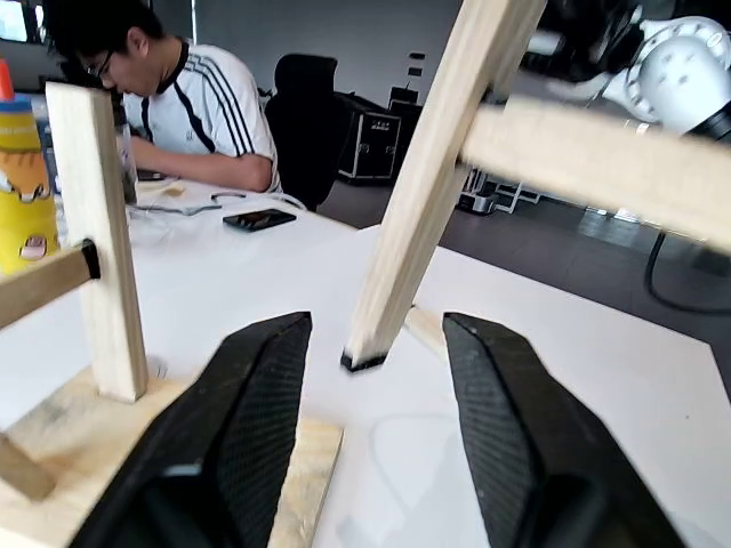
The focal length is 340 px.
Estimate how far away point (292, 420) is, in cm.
8.6
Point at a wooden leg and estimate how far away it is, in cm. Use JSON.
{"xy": [80, 113], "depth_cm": 19.1}
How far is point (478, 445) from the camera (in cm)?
7.2
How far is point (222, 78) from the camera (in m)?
0.95
